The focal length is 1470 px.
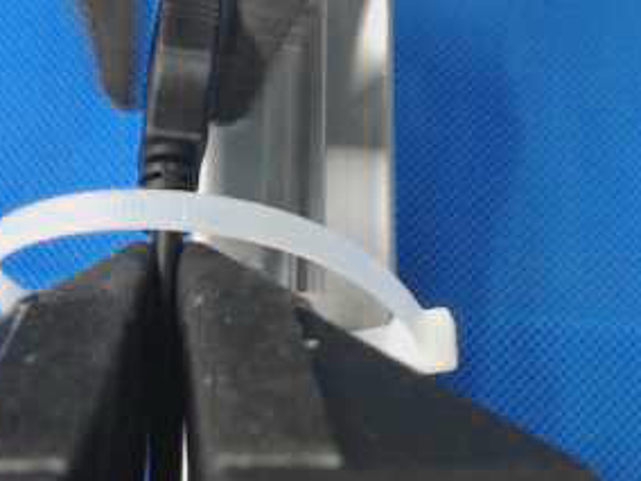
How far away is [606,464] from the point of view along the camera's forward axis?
0.232 m

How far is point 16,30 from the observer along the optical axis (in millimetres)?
260

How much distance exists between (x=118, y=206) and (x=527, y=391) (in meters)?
0.092

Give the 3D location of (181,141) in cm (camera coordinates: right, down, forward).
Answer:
(-1.6, -1.2, 17.1)

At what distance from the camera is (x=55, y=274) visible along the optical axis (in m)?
0.239

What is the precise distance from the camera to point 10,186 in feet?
0.810

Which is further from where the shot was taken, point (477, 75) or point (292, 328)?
point (477, 75)

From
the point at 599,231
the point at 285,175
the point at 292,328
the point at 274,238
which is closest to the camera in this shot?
the point at 292,328

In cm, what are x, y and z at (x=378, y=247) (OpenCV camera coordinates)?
(0.8, 0.1, 21.6)

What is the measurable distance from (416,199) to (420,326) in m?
0.059

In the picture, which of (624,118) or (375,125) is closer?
(375,125)

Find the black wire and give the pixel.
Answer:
(183,37)

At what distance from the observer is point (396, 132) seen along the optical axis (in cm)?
25.6

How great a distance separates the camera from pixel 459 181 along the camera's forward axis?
253mm

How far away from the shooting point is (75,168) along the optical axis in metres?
0.249

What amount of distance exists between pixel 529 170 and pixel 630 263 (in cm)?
2.3

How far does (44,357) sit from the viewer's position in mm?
113
